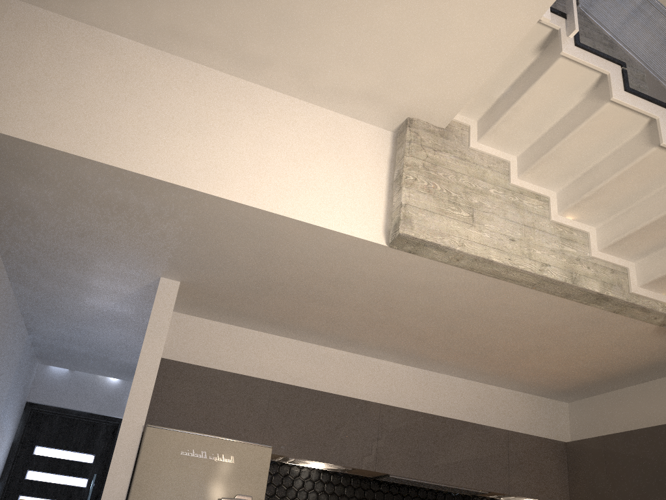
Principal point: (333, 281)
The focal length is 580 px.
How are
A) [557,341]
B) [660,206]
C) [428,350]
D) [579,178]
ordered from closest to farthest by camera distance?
[660,206], [579,178], [557,341], [428,350]

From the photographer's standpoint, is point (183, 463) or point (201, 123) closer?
point (201, 123)

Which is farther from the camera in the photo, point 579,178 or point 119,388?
point 119,388

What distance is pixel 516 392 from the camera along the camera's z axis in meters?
5.54

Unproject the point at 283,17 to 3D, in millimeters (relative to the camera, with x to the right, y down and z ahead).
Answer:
(-252, -1355, 2961)

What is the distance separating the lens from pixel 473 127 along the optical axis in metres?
3.63

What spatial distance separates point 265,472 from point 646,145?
2958 mm

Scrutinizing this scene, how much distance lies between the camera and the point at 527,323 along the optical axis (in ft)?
13.4

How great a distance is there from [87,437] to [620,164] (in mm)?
6161

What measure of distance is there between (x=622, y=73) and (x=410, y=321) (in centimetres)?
210

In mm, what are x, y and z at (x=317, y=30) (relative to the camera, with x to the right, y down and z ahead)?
(-83, -1311, 3006)

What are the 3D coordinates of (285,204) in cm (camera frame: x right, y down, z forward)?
(-26, -42, 316)

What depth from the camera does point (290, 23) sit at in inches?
118

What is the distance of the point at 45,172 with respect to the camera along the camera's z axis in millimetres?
3009

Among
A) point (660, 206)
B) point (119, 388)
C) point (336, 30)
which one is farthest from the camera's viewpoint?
point (119, 388)

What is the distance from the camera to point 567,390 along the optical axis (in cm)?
535

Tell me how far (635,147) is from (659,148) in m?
0.15

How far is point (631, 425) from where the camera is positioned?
4.93 metres

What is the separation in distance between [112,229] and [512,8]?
99.4 inches

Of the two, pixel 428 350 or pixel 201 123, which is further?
pixel 428 350

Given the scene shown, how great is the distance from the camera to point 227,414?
13.6ft

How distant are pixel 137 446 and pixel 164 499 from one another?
1.21ft

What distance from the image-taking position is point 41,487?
6342 millimetres
